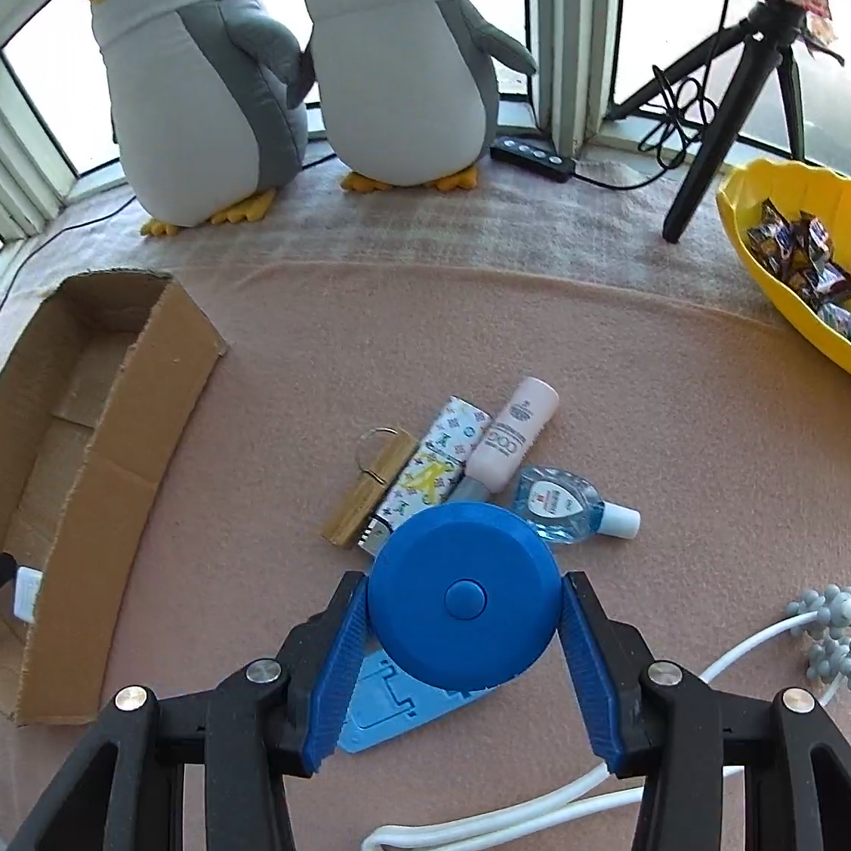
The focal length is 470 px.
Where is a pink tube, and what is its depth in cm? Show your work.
Location: (514, 430)
Edge pixels: (485, 433), (523, 458)
Span in pixels = sqrt((523 - 485)**2 + (458 - 433)**2) = 45 px
Actual span ~ 2.0 cm
Depth = focal length * actual span / span in pixels = 470 * 2.0 / 45 = 20.9 cm
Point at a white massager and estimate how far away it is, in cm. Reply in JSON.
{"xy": [831, 633], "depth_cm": 14.3}
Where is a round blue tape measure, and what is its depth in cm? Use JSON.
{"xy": [461, 618], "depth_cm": 10.8}
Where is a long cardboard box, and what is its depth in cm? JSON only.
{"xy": [84, 467], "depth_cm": 16.2}
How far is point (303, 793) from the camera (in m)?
0.165
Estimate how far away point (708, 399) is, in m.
0.219
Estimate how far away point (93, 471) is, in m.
0.169
